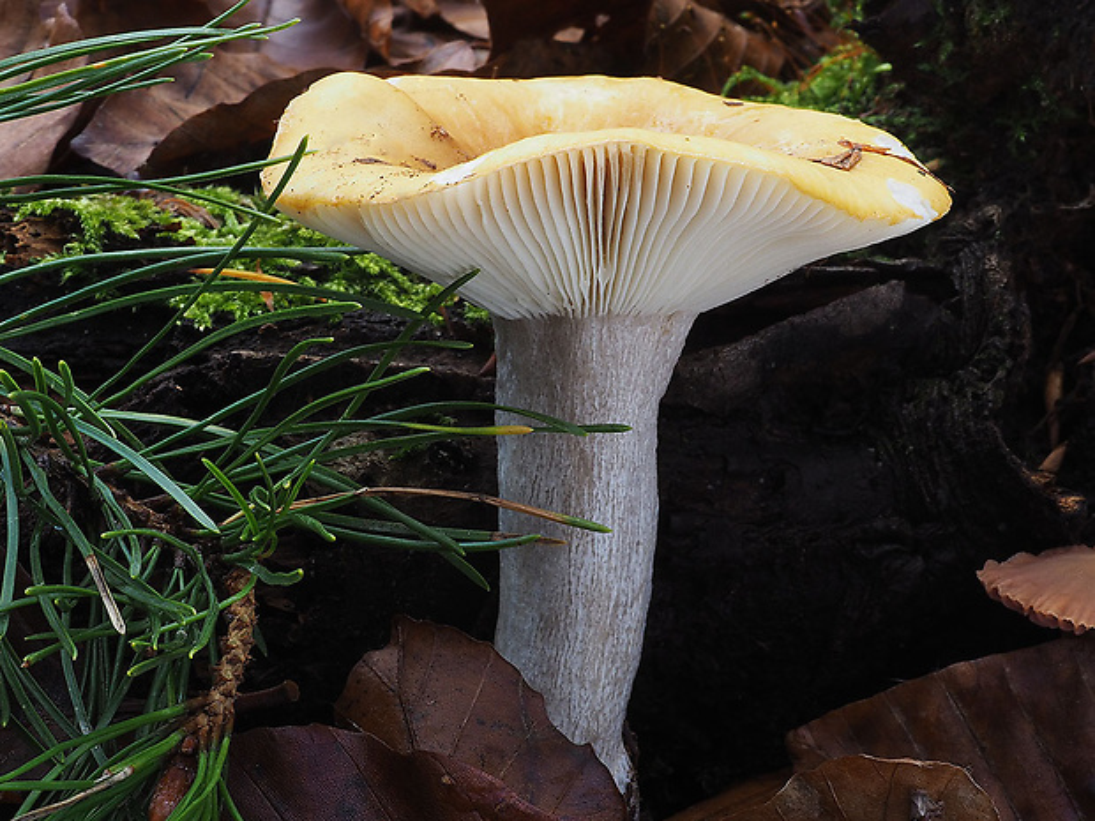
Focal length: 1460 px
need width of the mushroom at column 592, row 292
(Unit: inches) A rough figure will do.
I'd estimate 3 inches.
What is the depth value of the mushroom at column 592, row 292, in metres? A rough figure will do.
Roughly 0.16 metres from the viewpoint.
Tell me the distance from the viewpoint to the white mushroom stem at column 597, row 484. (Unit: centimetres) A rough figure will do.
Roughly 17 centimetres from the viewpoint.
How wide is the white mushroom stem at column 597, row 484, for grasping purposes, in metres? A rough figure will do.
roughly 0.02 metres
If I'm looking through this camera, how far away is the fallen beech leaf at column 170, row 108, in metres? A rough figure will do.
Roughly 0.23 metres.
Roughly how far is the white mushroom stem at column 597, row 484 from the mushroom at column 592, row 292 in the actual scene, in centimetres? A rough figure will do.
About 2 centimetres apart.
